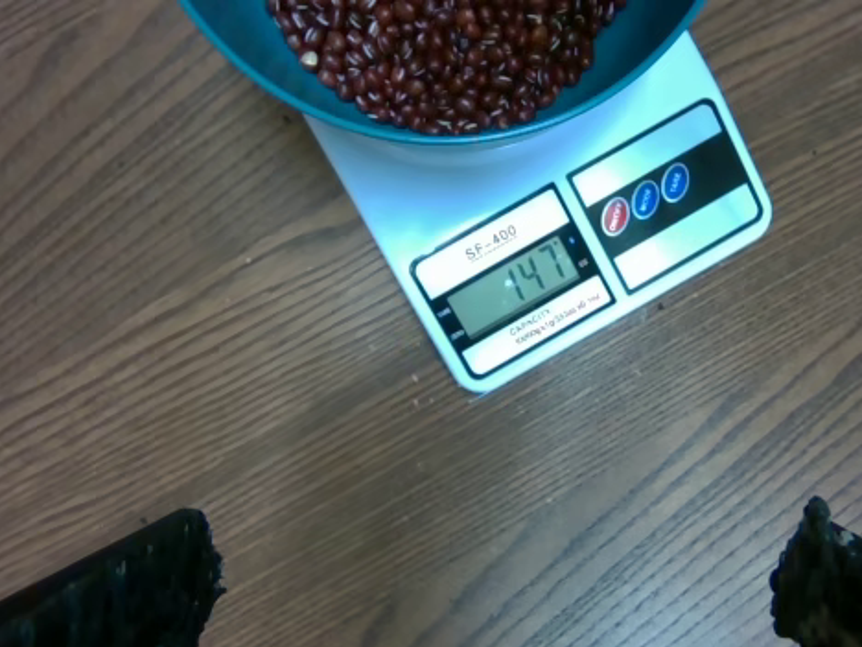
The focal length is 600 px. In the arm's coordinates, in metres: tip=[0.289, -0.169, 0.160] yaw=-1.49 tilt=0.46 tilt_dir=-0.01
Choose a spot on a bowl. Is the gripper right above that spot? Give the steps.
Bowl: at (363, 100)
Spot straight below the gripper: (492, 414)
Offset right in the image ~ -0.046 m
Offset up in the image ~ 0.115 m
Image right, in the arm's axes = (cos(yaw), sin(yaw)) = (cos(-1.49), sin(-1.49)) = (0.081, -0.997)
Image up, in the arm's axes = (-sin(yaw), cos(yaw)) = (0.997, 0.081)
Move = offset right * image right + offset up * image up = -0.046 * (0.081, -0.997) + 0.115 * (0.997, 0.081) = (0.111, 0.055) m
New position = tip + move = (0.289, -0.169) + (0.111, 0.055) = (0.400, -0.114) m
Distance to move = sqrt(0.111**2 + 0.055**2) = 0.124 m
Lined up (within 0.02 m)? 0.124 >= 0.02, so no
